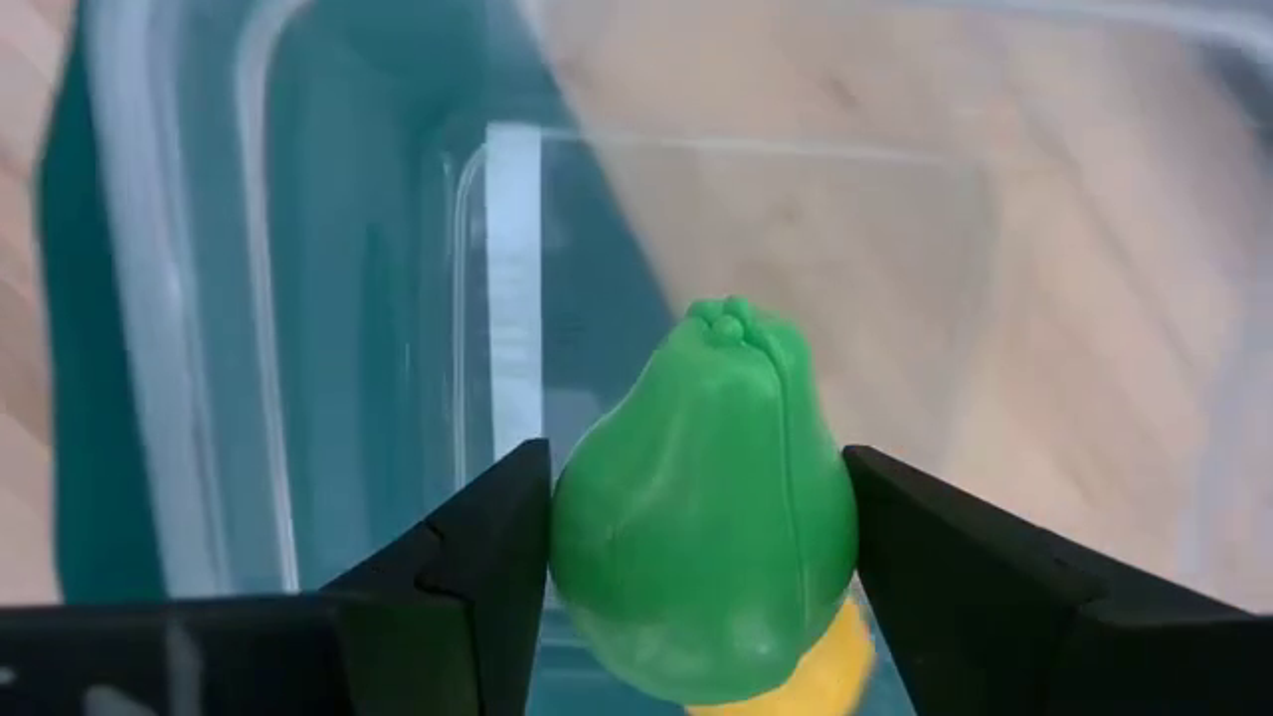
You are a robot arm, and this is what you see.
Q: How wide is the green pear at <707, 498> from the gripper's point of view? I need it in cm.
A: 4.1 centimeters
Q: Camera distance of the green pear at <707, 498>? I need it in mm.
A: 82 millimeters
